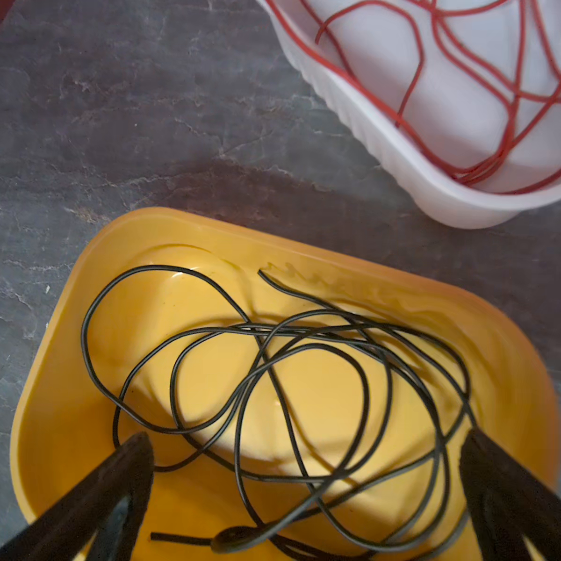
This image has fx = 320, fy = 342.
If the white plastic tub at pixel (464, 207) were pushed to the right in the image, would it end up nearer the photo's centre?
no

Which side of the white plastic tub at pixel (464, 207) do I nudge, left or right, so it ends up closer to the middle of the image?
right

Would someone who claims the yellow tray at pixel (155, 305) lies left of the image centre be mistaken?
no

